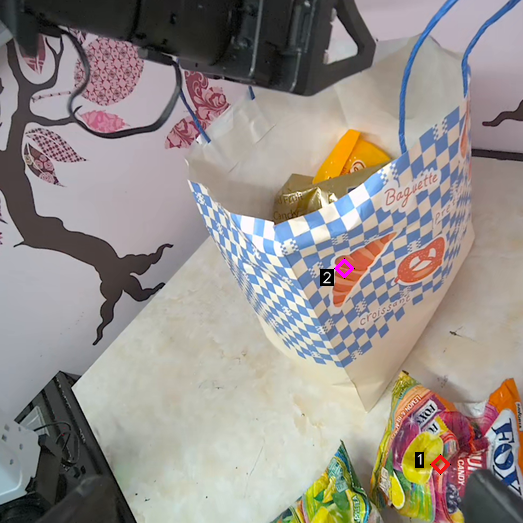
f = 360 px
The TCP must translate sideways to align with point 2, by 4.9 cm to the right.
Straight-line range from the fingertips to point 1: 28.3 cm.
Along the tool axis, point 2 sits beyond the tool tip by 20.3 cm.
